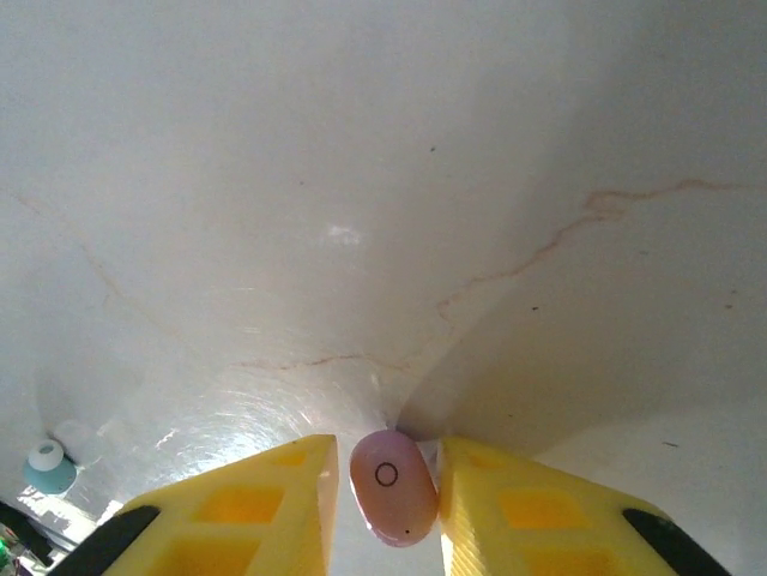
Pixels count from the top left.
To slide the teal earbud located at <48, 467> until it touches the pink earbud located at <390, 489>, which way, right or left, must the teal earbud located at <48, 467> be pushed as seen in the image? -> right
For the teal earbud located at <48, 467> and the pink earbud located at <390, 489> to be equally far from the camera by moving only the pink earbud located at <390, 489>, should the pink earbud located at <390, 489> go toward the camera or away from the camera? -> away from the camera
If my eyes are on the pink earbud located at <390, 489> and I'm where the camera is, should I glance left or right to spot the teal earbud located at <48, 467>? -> left
